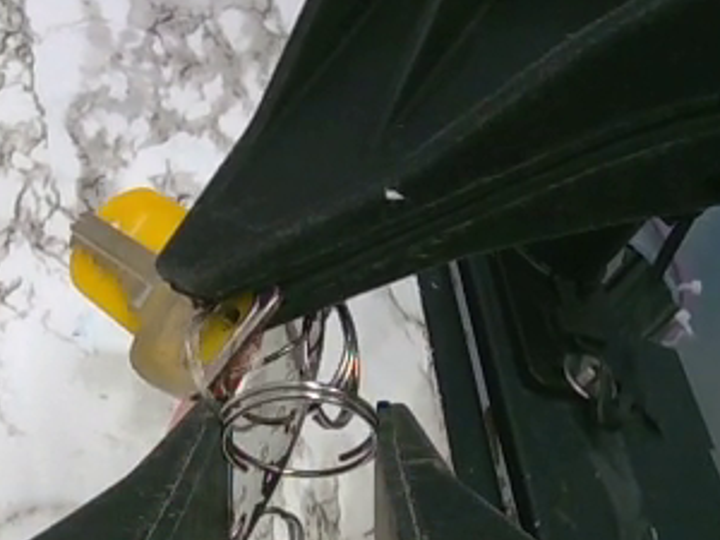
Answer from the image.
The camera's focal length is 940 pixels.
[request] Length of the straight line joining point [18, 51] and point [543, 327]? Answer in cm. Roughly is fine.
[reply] About 28 cm.
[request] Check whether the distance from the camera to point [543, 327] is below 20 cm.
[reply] No.
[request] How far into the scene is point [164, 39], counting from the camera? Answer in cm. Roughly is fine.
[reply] About 49 cm.
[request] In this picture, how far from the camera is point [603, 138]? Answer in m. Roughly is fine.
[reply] About 0.13 m.
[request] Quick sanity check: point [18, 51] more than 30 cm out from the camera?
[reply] Yes.
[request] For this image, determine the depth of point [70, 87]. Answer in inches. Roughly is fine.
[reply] About 17 in.
